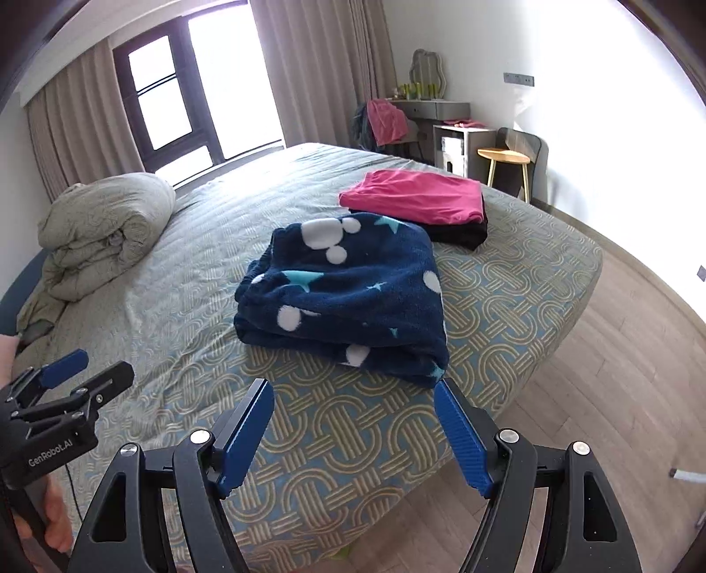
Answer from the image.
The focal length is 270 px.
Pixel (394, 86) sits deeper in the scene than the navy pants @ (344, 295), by 83.0 inches.
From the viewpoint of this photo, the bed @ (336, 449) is 9.4 inches away.
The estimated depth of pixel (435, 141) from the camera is 78.5 inches.
